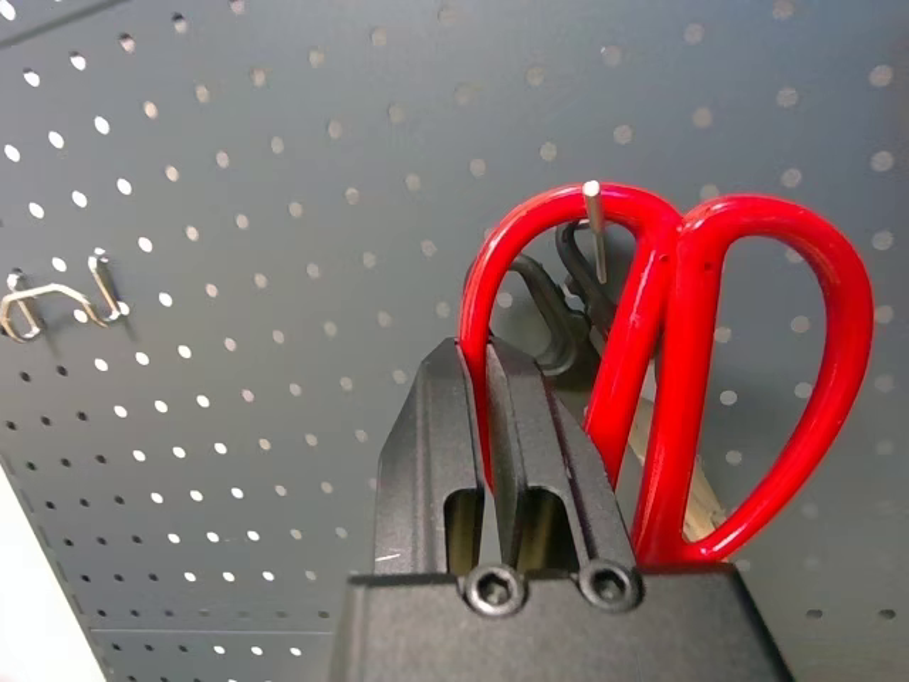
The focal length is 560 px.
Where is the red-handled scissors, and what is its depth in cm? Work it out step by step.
Pixel: (671, 294)
Endpoints: (599, 373), (858, 390)
Apparent size = √((858 - 599)² + (390 - 373)²) = 260 px
Actual size ≈ 5.1 cm
Distance from the camera = focal length × actual size / apparent size = 560 × 5.1 / 260 = 11.0 cm
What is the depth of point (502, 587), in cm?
6.3
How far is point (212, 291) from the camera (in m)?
0.270
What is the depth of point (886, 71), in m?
0.174
